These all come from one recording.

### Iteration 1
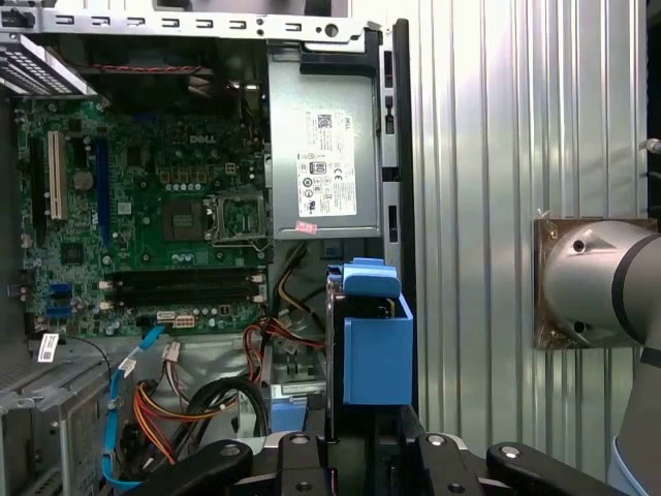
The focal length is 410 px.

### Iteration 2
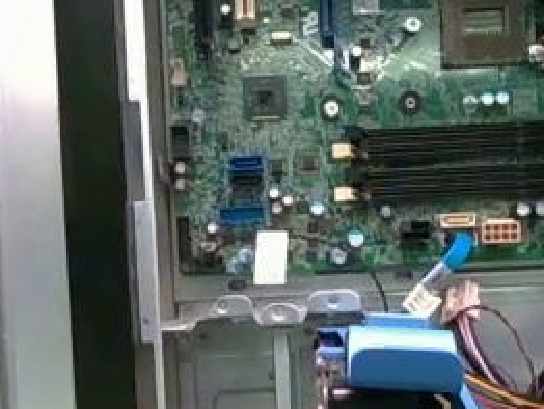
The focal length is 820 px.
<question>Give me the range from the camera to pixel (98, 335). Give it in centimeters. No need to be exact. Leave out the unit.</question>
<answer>26</answer>
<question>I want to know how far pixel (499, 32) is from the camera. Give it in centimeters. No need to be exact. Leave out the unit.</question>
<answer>42</answer>
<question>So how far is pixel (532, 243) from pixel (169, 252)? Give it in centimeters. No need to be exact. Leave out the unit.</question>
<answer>18</answer>
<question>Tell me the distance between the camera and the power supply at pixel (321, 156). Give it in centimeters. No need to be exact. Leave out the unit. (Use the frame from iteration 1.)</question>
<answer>30</answer>
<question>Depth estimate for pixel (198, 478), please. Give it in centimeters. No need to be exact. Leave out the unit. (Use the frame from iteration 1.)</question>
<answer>9</answer>
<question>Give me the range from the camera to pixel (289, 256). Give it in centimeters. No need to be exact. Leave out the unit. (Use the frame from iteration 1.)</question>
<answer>45</answer>
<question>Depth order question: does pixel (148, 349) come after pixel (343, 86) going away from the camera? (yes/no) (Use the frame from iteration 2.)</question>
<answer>no</answer>
